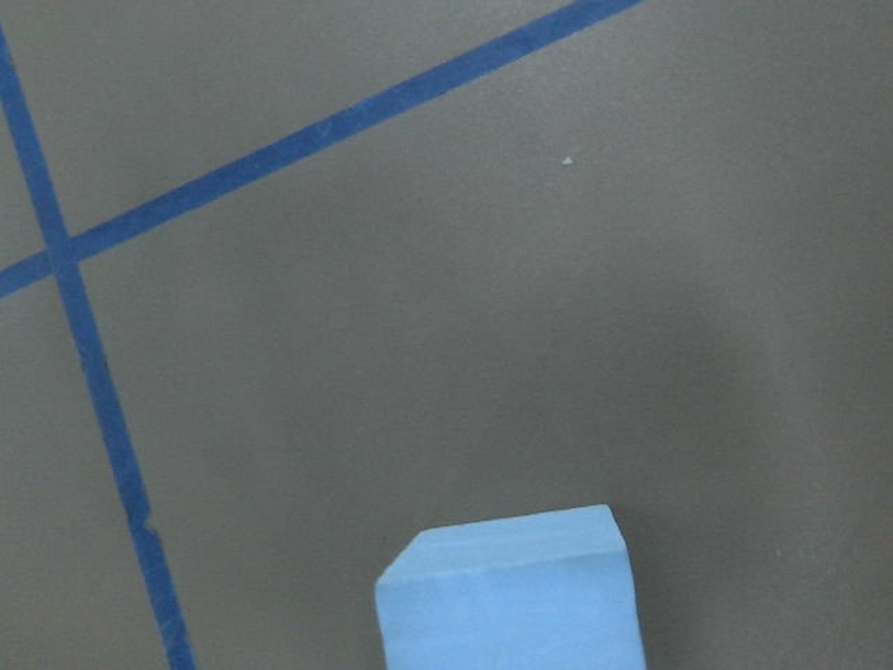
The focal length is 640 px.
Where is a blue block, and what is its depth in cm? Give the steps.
Position in the image: (532, 592)
Edge pixels: (380, 621), (633, 585)
Apparent size = sqrt((633 - 380)^2 + (621 - 585)^2) = 256 px
True size ≈ 5.6 cm
Distance = focal length * true size / apparent size = 640 * 5.6 / 256 = 14.0 cm
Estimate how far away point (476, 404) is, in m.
0.207
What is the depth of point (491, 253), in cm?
21.1
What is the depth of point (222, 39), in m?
0.233
